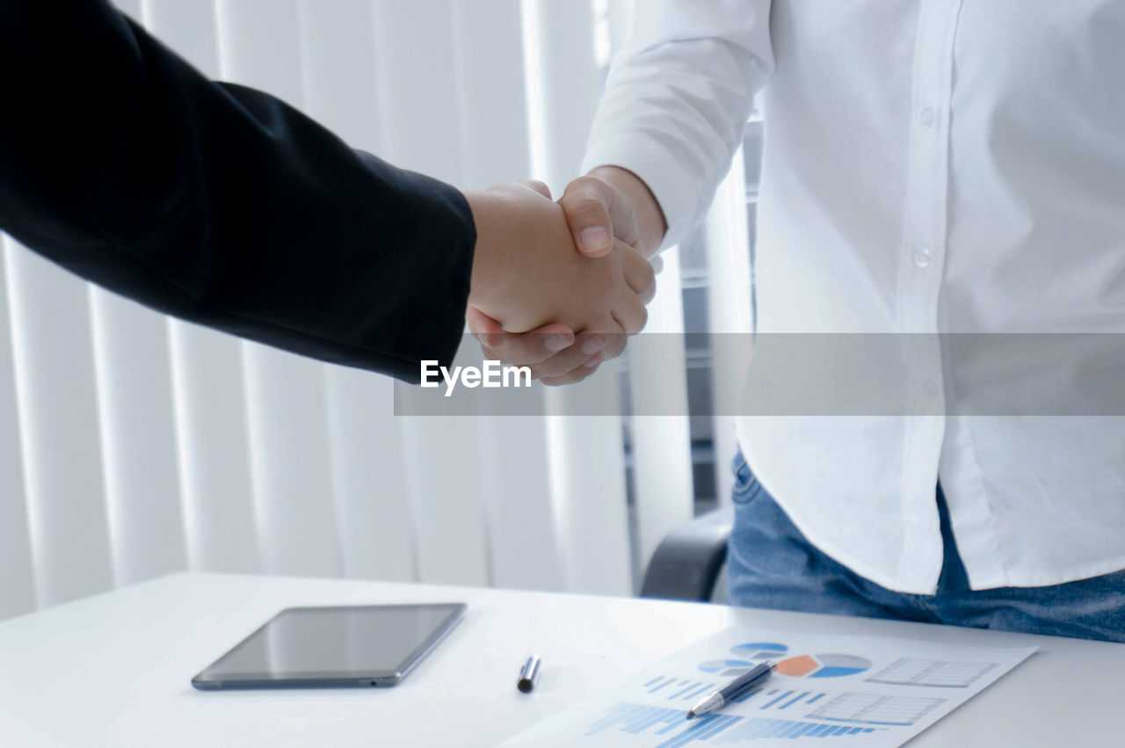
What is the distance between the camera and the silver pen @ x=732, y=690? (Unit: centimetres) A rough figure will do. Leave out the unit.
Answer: 91
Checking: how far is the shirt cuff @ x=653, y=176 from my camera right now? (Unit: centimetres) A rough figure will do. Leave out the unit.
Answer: 117
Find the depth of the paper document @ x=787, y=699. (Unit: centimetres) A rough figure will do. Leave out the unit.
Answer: 90
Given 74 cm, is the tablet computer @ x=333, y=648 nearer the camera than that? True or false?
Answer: false
